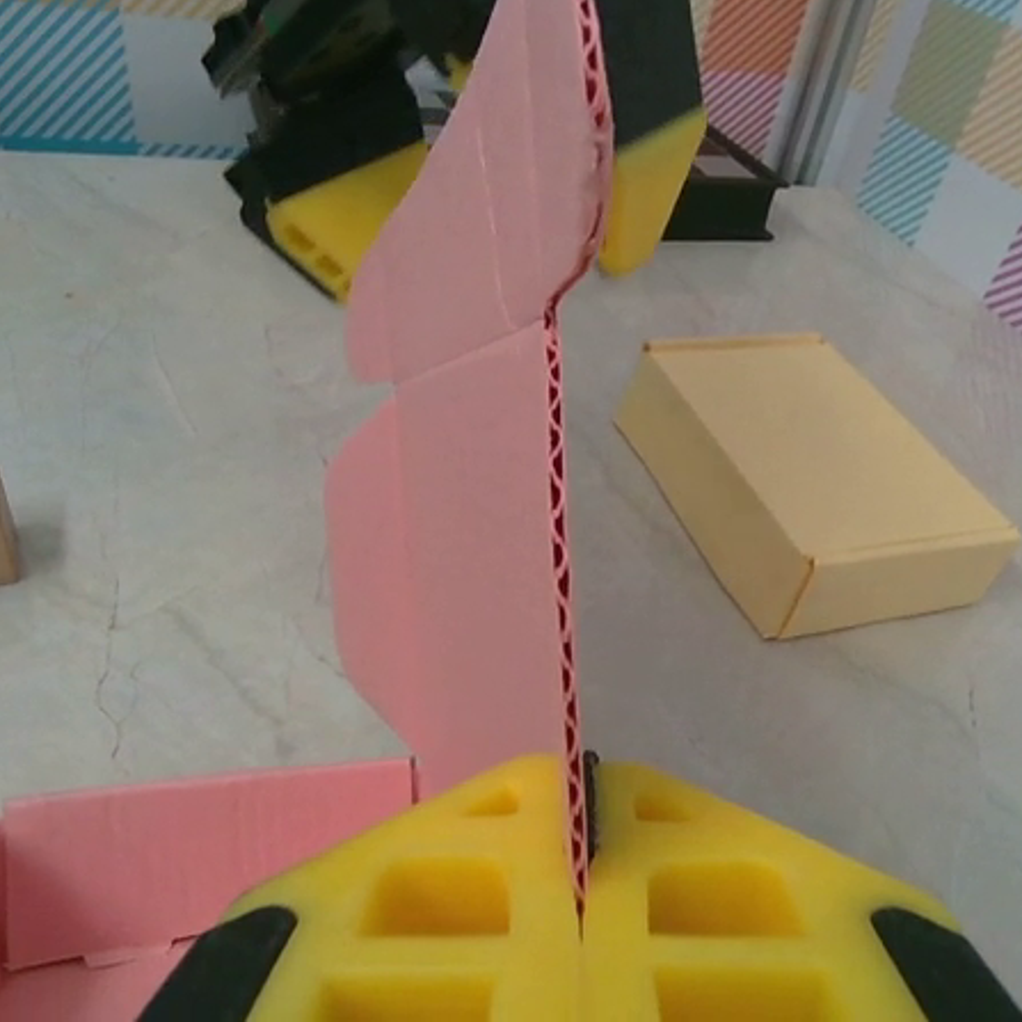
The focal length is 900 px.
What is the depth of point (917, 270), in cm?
67.0
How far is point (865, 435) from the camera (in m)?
0.393
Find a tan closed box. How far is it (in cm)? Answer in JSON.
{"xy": [810, 488], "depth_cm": 35.6}
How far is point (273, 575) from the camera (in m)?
0.330
